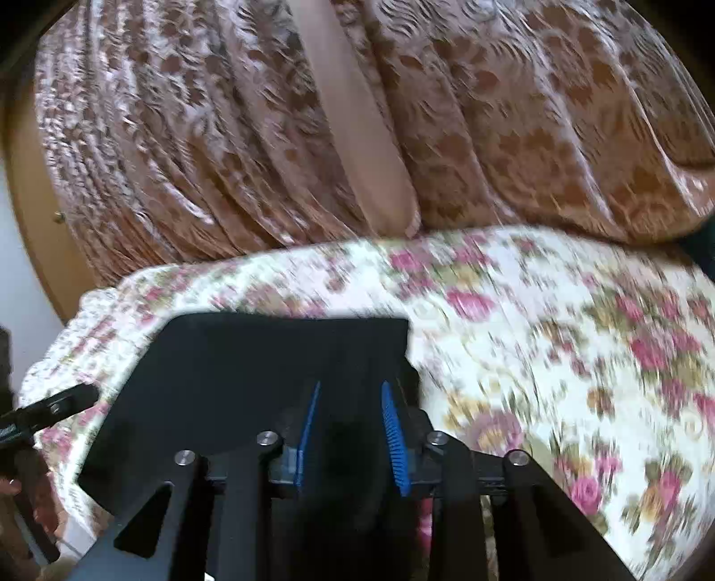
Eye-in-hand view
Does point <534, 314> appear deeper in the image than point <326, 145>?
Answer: No.
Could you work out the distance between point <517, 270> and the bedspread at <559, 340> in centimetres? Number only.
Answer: 14.6
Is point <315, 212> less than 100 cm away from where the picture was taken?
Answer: Yes.
